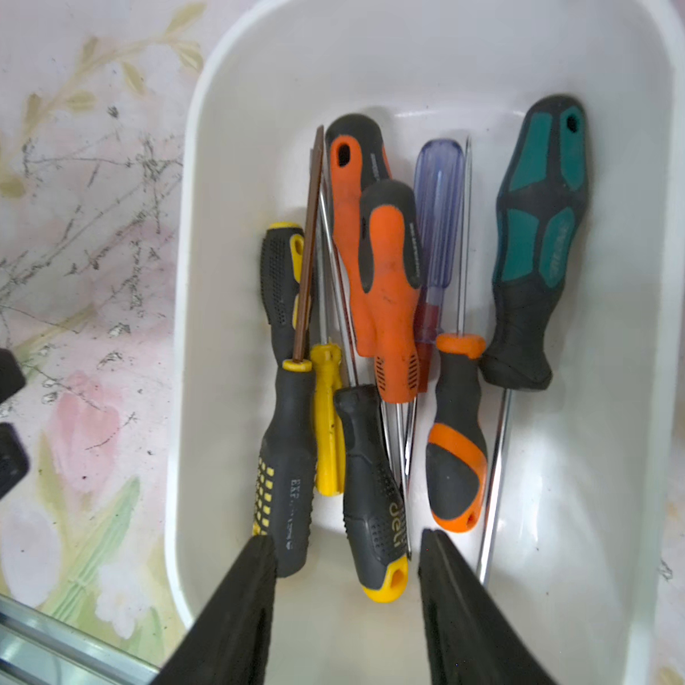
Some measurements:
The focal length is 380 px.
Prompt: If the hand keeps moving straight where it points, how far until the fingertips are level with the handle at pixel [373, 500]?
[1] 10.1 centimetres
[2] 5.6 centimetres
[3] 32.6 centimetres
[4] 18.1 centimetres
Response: [2]

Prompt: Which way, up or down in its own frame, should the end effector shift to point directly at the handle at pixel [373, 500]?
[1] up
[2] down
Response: [2]

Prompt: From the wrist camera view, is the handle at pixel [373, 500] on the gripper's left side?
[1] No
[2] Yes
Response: [1]

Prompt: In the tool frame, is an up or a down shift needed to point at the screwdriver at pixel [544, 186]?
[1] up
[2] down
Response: [1]

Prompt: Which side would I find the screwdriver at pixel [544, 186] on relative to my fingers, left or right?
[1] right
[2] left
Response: [1]

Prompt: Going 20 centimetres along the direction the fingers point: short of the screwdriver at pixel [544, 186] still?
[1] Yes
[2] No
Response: [2]

